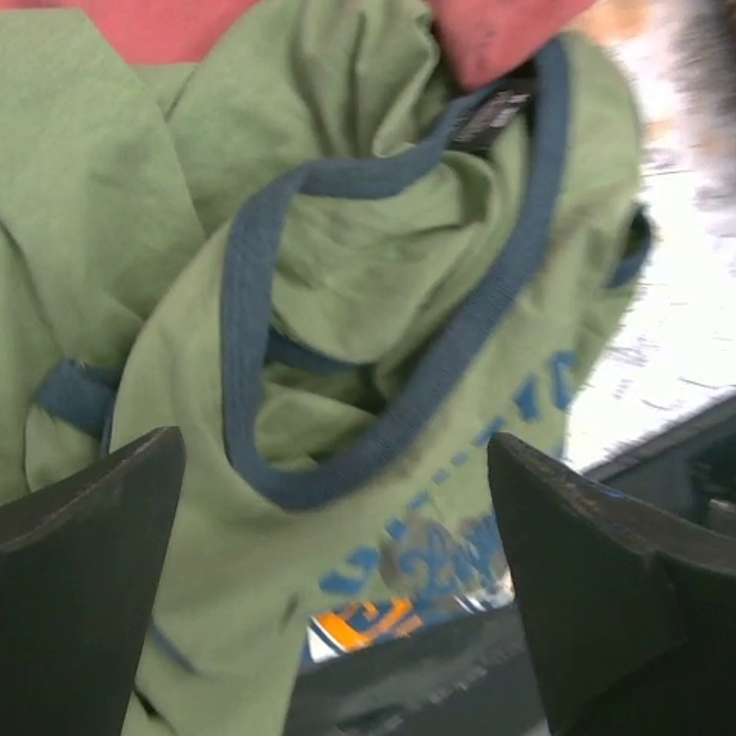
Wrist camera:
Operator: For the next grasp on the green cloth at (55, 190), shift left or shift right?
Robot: Left
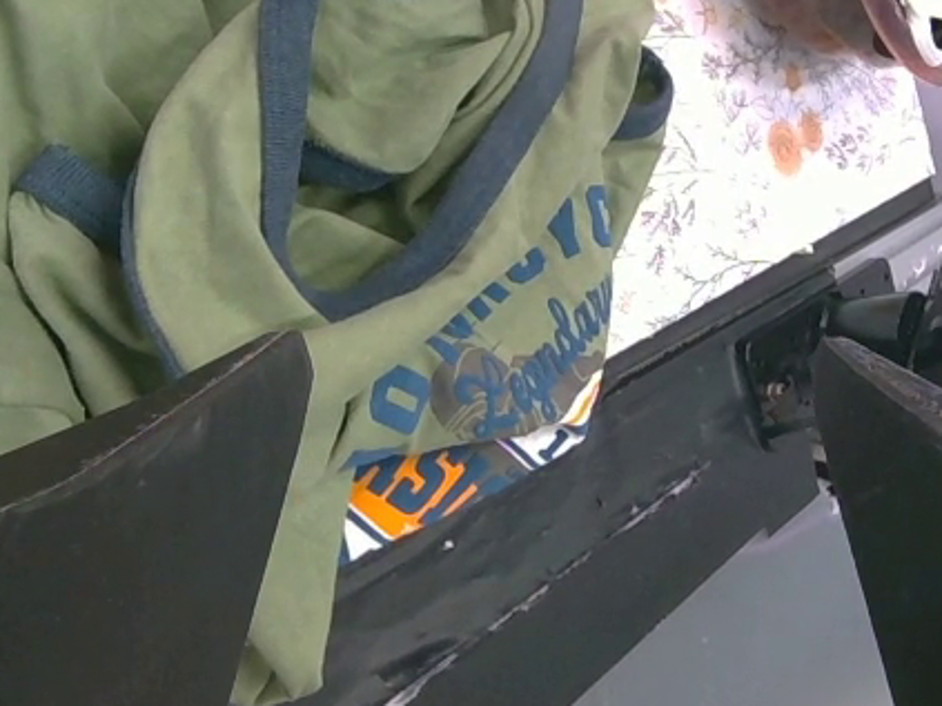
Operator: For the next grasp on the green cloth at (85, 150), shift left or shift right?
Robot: Left
